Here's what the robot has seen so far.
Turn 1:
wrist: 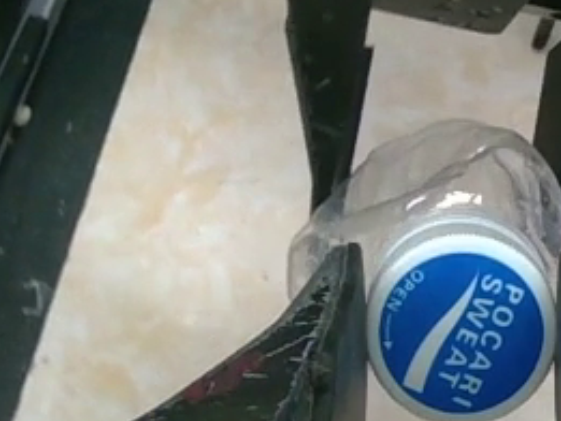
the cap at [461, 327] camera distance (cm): 11.2
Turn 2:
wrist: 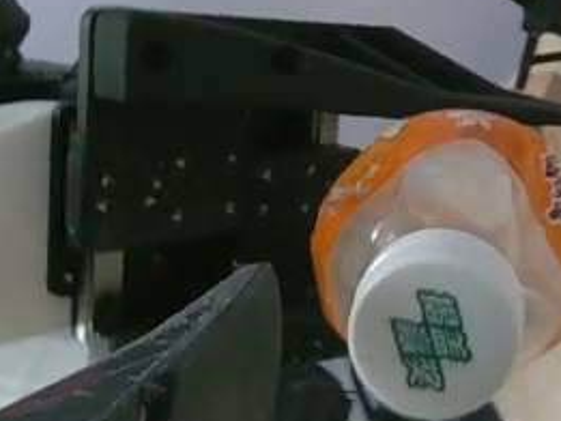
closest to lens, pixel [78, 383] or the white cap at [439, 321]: pixel [78, 383]
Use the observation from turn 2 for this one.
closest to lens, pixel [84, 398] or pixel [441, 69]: pixel [84, 398]
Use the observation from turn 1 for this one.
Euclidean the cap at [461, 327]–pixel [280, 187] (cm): 32.4
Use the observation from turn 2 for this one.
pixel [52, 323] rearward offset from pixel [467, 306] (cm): 10.6
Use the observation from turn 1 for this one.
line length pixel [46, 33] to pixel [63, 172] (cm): 8.0
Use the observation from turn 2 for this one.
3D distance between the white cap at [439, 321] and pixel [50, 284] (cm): 13.0
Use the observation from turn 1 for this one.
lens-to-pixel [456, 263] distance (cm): 12.4
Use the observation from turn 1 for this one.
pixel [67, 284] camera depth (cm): 39.3
